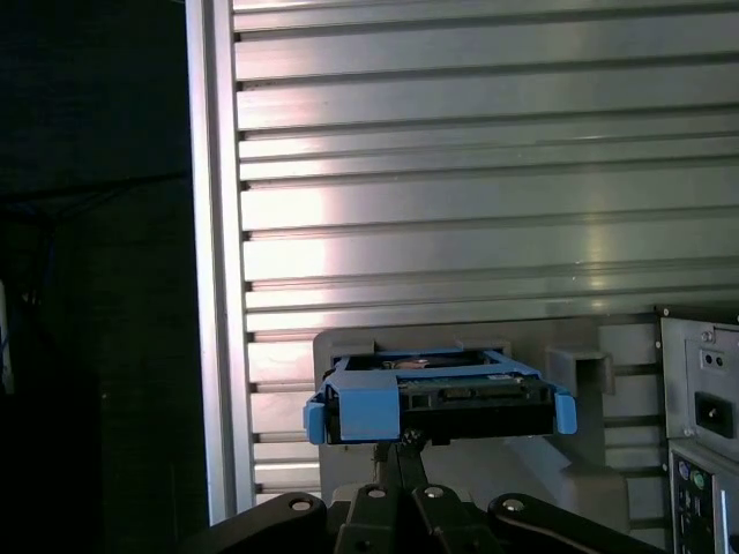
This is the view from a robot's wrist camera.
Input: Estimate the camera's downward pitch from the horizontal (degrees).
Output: 88 deg
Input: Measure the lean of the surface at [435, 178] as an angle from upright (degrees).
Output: 90 deg
